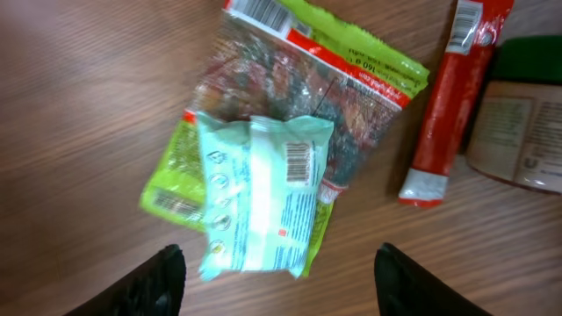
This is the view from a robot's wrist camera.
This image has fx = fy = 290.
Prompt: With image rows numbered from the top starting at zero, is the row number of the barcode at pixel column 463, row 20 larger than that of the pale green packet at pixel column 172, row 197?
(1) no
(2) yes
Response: (1) no

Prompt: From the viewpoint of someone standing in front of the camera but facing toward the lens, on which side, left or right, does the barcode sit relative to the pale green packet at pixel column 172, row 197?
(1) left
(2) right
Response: (1) left

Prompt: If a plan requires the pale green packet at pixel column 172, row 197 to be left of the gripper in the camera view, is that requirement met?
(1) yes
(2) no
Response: (1) yes

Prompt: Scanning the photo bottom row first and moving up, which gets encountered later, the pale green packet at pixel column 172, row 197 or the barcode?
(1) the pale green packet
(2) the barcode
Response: (2) the barcode

